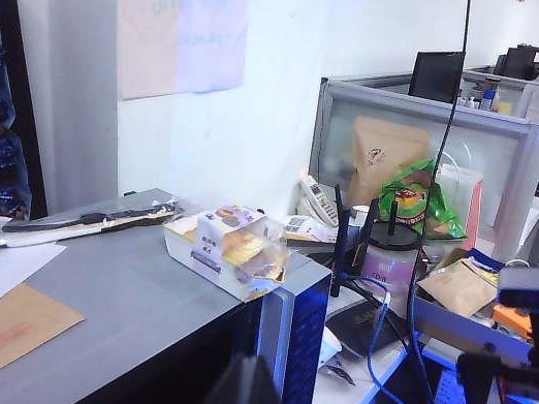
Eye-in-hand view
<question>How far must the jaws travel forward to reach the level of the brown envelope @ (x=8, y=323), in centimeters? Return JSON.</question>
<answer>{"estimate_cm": 21.5}</answer>
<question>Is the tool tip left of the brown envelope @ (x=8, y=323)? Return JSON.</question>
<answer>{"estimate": false}</answer>
